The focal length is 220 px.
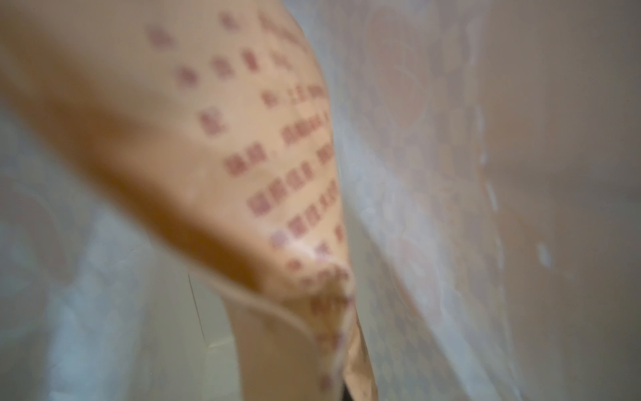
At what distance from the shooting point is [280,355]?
75mm

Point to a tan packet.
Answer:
(208,139)

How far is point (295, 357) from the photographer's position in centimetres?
7.0

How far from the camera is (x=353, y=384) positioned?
8.3 centimetres
